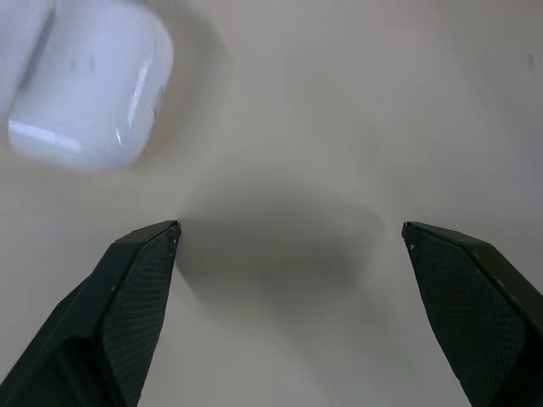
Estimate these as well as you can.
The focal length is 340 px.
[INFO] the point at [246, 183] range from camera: 0.100 m.
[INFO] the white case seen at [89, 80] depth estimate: 0.081 m.
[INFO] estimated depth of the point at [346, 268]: 0.106 m.
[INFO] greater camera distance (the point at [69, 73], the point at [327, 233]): The point at [327, 233].
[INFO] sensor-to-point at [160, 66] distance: 0.087 m.
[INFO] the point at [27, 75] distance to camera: 0.080 m.
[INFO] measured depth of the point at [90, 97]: 0.081 m.
